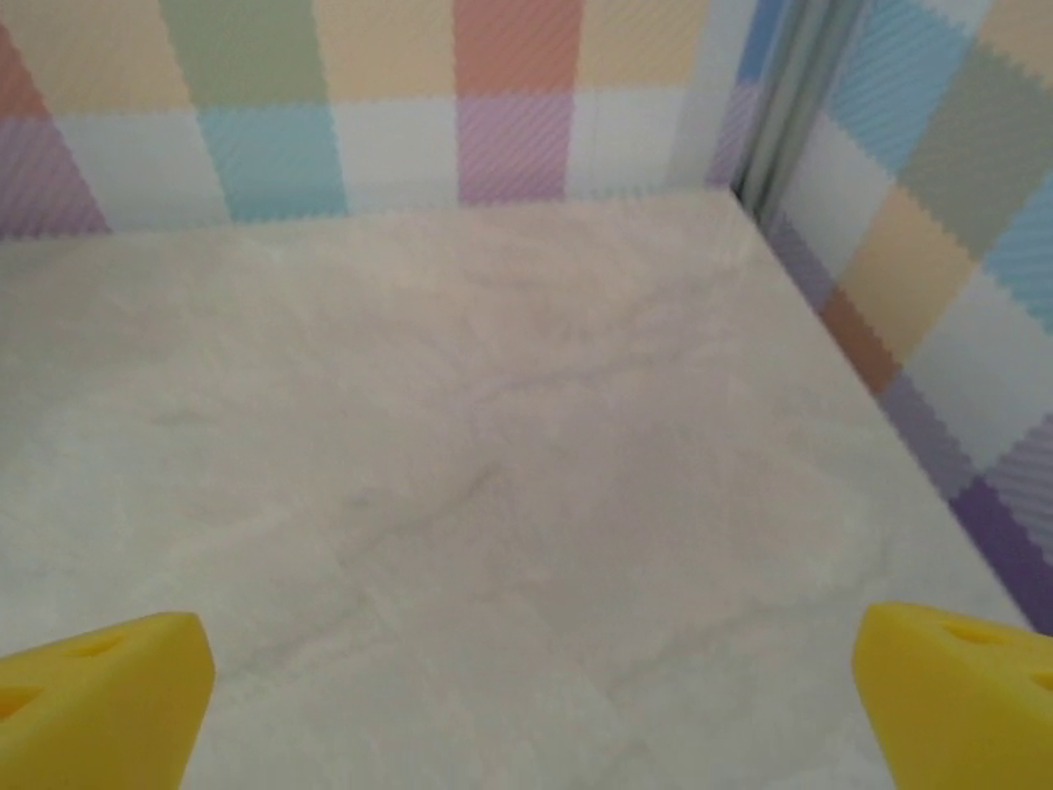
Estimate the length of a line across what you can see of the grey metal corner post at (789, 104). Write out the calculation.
Real span ≈ 3.9 cm
Edge pixels: (766, 95), (815, 115)
Span in the image = √((815 − 766)² + (115 − 95)²) = 53 px
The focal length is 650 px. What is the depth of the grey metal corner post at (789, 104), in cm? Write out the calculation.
Depth = focal length × real span / span in the image = 650 × 3.9 / 53 = 47.8 cm
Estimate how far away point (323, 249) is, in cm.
46.3
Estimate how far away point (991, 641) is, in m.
0.08
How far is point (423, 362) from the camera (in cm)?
39.7
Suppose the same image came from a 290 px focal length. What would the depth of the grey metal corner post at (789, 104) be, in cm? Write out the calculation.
Depth = focal length × real span / span in the image = 290 × 3.9 / 53 = 21.3 cm
